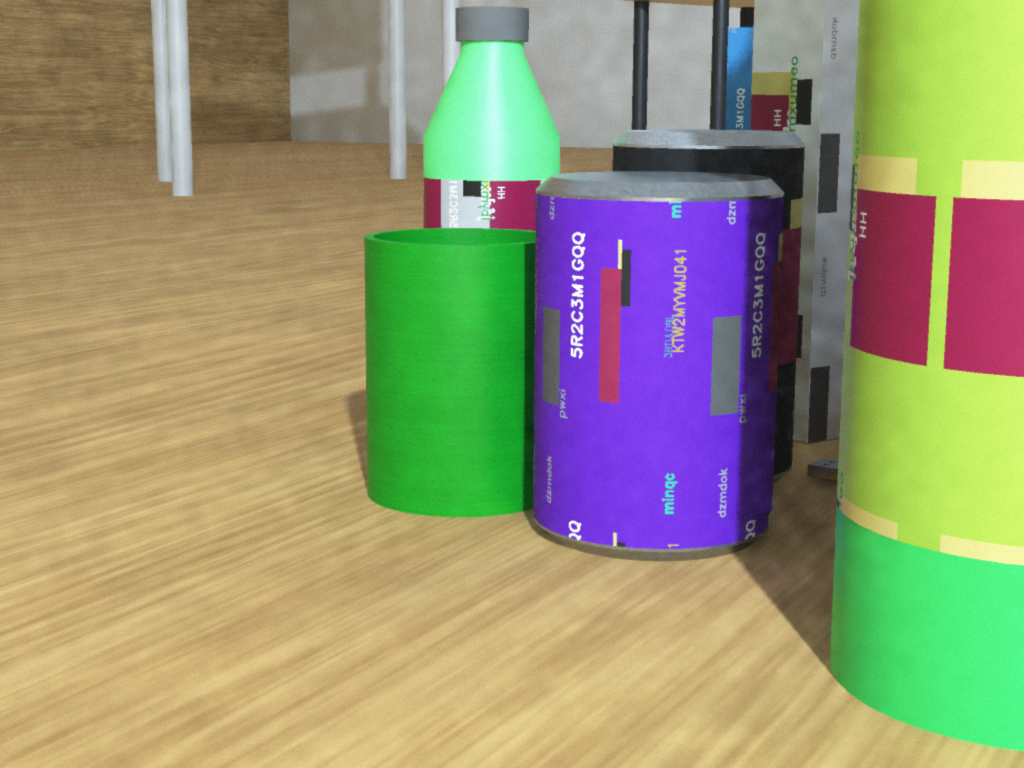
The surface at [608, 207] lies at roughly 43 centimetres from the camera.
Out of the surface at [742, 102] and the mug at [450, 370], the one further from the camera is the surface at [742, 102].
Looking through the camera, the can at [656, 361] is about 43 centimetres away.
The z-distance from the camera to the surface at [871, 434] is 33 centimetres.
Of the surface at [991, 651] and the surface at [618, 72], the one with the larger depth is the surface at [618, 72].
By my estimate, the surface at [367, 61] is 454 centimetres from the camera.
